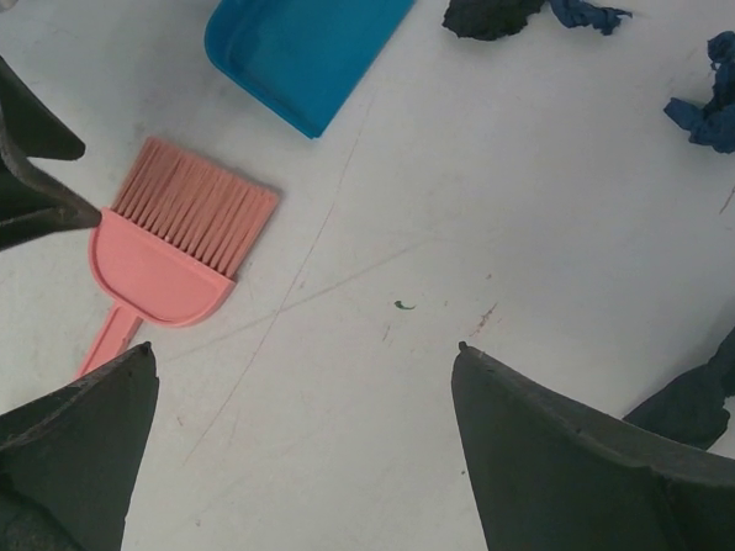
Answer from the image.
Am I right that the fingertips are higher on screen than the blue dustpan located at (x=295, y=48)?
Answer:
No.
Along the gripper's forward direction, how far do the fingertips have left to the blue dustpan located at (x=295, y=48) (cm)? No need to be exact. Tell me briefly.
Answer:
28 cm forward.
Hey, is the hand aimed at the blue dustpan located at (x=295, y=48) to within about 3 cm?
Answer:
No.
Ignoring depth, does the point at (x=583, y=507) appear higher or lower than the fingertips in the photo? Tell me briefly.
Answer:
The point at (x=583, y=507) is lower in the photo.
